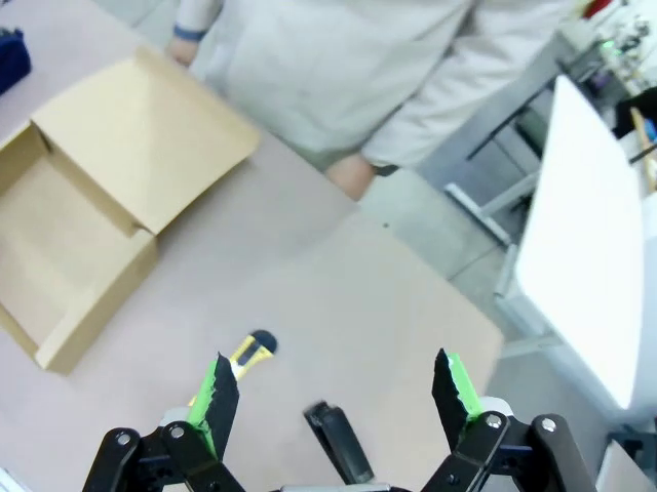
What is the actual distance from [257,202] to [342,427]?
31.3 cm

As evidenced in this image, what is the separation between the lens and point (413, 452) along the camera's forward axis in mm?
461

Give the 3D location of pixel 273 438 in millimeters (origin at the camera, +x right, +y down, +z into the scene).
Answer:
(-66, 219, 407)

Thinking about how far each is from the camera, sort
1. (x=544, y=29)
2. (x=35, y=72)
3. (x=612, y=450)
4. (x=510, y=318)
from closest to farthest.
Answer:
(x=544, y=29), (x=35, y=72), (x=612, y=450), (x=510, y=318)

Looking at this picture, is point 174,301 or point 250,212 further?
point 250,212

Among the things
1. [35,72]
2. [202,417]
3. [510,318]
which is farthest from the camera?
[510,318]

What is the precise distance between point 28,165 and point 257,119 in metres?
0.37

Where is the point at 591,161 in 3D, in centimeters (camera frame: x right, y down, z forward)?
(91.8, -32.8, 104.8)

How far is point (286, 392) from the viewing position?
0.43 m

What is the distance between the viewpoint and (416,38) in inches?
14.97

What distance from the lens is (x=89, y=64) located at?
47.3 centimetres

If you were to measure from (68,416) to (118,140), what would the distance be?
0.33 m

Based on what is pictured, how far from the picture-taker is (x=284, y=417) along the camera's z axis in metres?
0.42

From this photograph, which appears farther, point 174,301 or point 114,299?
point 174,301

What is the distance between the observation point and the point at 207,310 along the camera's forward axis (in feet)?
1.42

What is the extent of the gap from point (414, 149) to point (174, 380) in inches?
17.71

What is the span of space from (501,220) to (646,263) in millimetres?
971

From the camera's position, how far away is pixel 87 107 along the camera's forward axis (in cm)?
37.1

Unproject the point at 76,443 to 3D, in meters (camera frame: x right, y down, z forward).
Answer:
(-0.286, 0.214, 0.316)

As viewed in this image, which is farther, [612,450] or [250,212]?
[612,450]

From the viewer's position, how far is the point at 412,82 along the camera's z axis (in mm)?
453

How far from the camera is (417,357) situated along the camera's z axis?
51.4 centimetres

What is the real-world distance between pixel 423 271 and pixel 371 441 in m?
0.27
